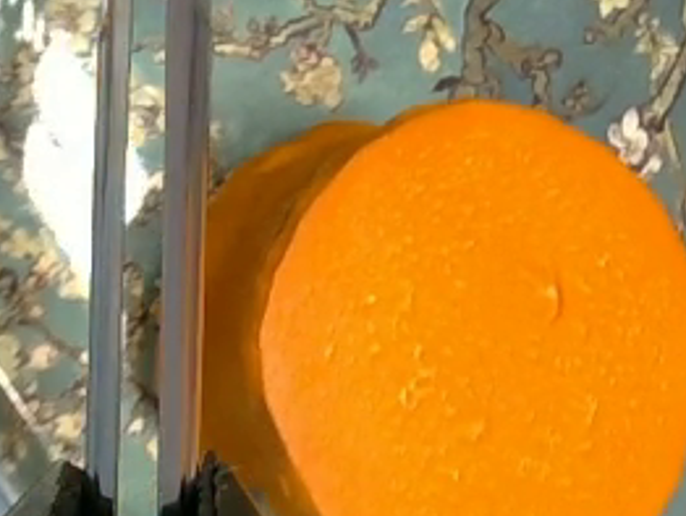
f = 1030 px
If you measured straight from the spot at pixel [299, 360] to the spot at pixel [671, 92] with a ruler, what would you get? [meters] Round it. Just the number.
0.19

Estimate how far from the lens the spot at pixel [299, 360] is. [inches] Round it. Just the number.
8

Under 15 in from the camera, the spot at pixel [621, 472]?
Yep

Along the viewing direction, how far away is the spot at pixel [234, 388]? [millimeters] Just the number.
224

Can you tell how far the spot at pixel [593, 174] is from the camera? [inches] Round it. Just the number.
10

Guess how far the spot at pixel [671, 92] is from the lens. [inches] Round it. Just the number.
14

